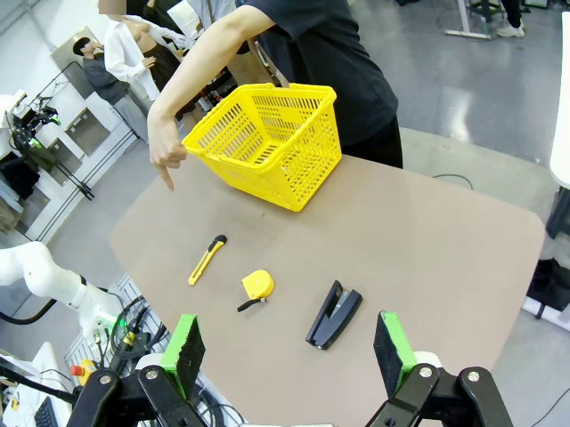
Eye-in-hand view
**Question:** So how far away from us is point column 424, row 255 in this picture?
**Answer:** around 546 mm

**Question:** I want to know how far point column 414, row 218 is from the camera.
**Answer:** around 600 mm

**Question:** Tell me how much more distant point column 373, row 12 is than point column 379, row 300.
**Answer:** around 3161 mm

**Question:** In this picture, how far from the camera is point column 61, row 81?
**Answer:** around 3181 mm

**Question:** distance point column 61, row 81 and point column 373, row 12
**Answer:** around 4255 mm

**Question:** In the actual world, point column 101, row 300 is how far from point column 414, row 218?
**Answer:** around 980 mm

